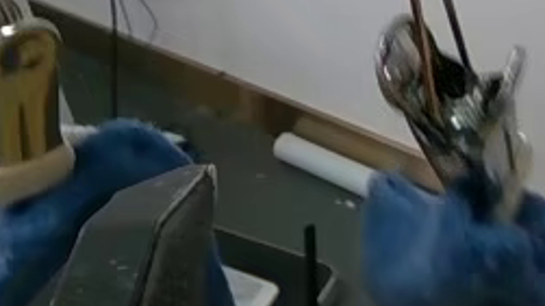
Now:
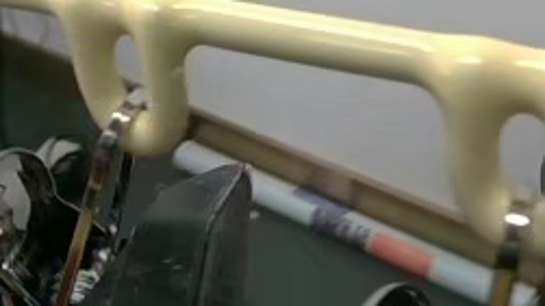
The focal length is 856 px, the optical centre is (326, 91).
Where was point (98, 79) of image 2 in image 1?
moved
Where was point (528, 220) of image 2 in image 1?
moved
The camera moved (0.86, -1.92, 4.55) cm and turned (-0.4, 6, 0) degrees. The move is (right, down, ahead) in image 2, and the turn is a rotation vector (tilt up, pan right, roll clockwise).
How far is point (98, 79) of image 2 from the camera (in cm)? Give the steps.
Match in image 1: it moved, so can't triangulate
Estimated depth ≈ 11.4 cm
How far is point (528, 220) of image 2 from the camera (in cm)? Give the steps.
Match in image 1: it moved, so can't triangulate
Estimated depth ≈ 9.2 cm
